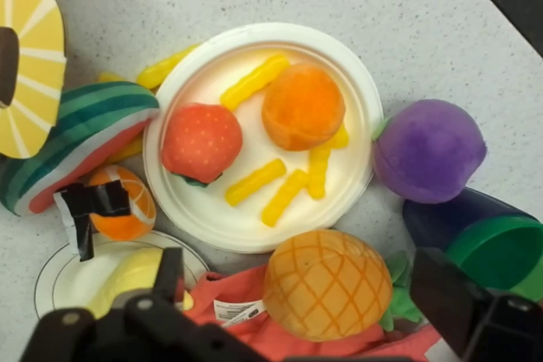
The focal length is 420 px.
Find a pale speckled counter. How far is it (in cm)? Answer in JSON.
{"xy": [430, 55], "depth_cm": 30.7}
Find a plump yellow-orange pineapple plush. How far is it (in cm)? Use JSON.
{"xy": [330, 284], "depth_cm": 29.7}
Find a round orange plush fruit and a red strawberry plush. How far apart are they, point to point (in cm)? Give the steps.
Round orange plush fruit: pixel (303, 106), depth ≈ 25.9 cm
Red strawberry plush: pixel (202, 142), depth ≈ 27.2 cm
Gap across the image ≈ 6.5 cm
Depth gap = 27.2 - 25.9 = 1.3 cm
Distance = sqrt(gap across the image^2 + depth gap^2) = sqrt(6.5^2 + 1.3^2) = 6.6 cm
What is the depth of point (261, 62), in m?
0.288
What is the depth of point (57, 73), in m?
0.178
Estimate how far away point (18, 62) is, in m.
0.182
